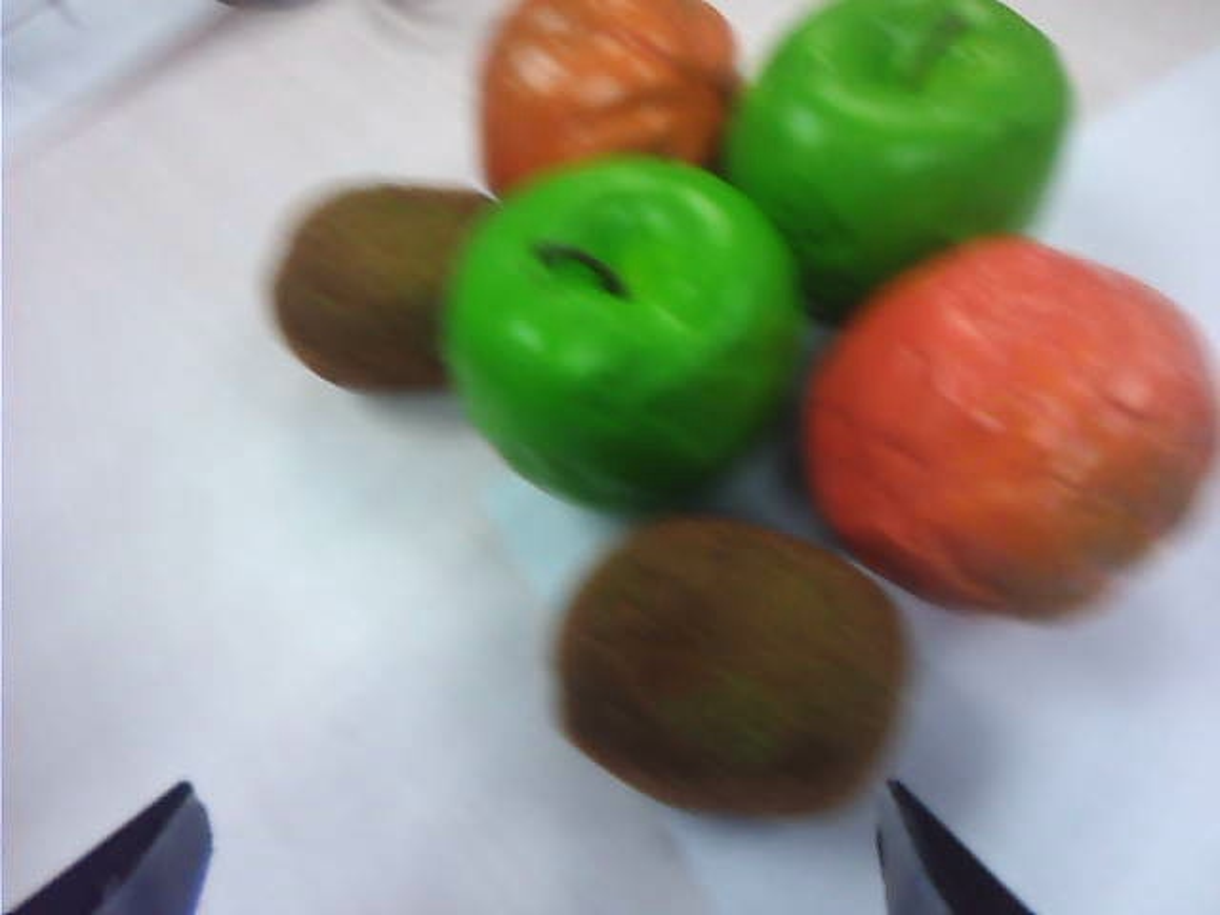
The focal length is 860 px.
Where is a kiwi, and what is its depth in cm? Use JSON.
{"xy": [731, 658], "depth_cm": 15.2}
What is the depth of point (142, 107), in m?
0.359
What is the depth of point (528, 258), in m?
0.182
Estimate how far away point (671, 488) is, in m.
0.187
